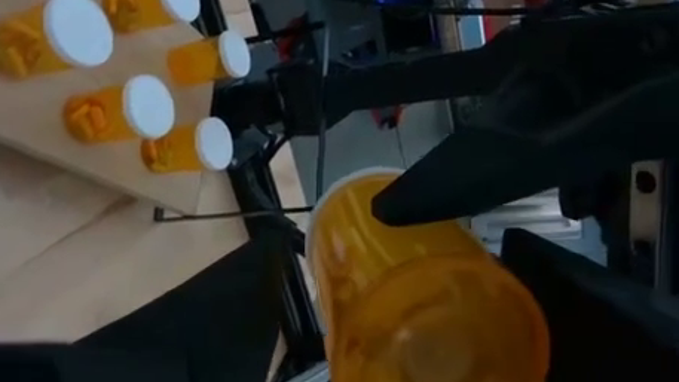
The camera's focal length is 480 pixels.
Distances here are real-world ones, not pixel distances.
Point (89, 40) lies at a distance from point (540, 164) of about 28.9 centimetres.
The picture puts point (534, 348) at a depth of 8.5 centimetres.
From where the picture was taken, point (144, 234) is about 48.2 centimetres away.
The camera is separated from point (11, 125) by 31.6 centimetres.
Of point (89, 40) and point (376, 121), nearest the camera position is point (89, 40).
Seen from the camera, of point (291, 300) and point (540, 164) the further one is point (291, 300).
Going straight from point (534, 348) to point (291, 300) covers 67.7 centimetres.
